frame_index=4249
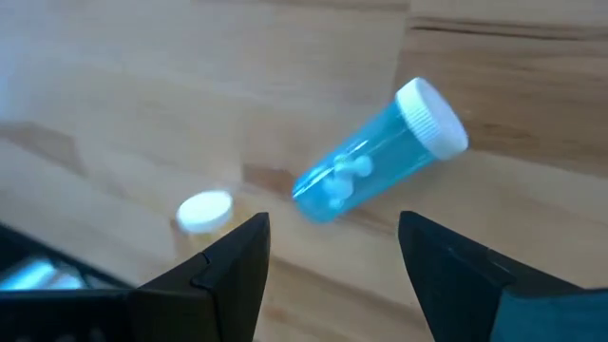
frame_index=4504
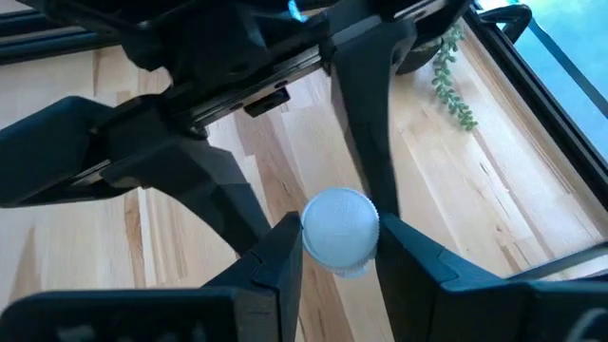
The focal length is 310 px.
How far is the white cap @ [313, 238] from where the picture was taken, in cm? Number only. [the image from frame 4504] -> 10.1
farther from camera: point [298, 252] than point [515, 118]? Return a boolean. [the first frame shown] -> True
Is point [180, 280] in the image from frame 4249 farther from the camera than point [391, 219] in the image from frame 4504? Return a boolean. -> False
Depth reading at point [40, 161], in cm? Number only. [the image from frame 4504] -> 10.4
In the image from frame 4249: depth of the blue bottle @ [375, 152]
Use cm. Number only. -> 10.6
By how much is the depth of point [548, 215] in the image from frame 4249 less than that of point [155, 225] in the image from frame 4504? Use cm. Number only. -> 21.1
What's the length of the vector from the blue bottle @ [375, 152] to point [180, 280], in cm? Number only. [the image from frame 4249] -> 7.2
